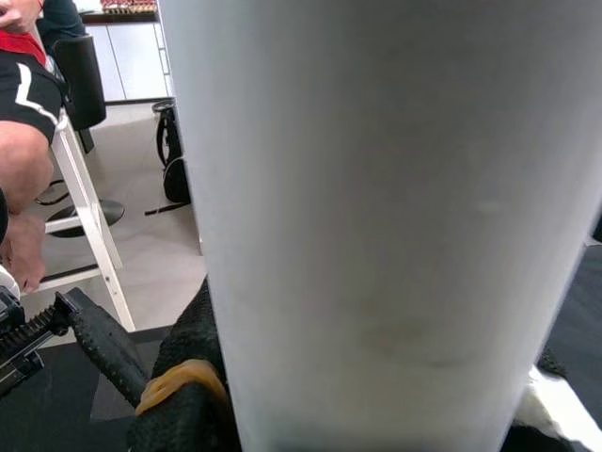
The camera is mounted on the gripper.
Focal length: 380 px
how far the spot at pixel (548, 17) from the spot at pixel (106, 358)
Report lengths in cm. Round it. It comes to 16 cm.
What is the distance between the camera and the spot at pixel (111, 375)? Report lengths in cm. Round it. About 14 cm.
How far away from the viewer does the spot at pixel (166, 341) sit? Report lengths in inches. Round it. It's about 3 in away.
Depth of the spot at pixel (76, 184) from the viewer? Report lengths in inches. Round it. That's 34 in.
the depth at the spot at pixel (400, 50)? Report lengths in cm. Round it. Depth: 4 cm.
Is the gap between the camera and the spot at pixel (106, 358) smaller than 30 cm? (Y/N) Y
